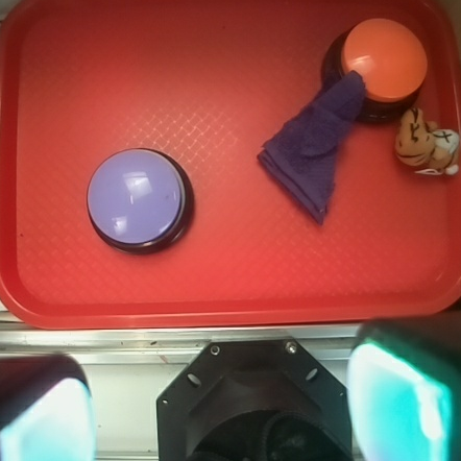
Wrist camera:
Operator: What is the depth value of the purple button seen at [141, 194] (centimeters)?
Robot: around 26.2 cm
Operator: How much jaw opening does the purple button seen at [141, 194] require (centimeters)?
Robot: around 8.1 cm
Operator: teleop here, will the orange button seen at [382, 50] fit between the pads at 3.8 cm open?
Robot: no
